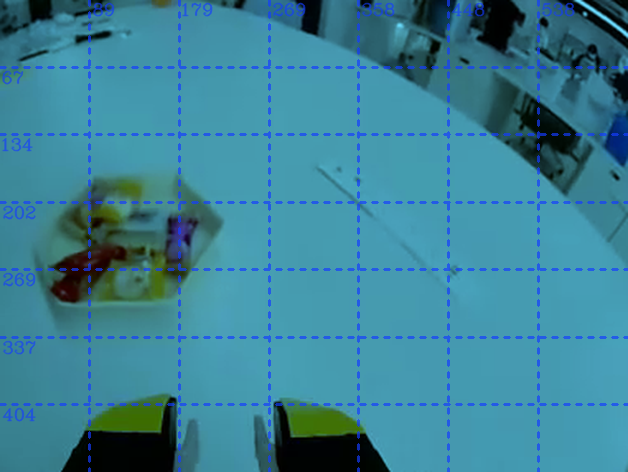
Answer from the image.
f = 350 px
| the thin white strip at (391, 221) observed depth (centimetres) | 49.5 |
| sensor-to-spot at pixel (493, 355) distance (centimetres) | 37.6 |
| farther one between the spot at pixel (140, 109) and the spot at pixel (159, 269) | spot at pixel (140, 109) |
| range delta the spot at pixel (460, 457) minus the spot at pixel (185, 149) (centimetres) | -23.4 |
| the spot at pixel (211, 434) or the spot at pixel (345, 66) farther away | spot at pixel (345, 66) |
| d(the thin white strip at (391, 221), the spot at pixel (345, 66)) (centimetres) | 66.5 |
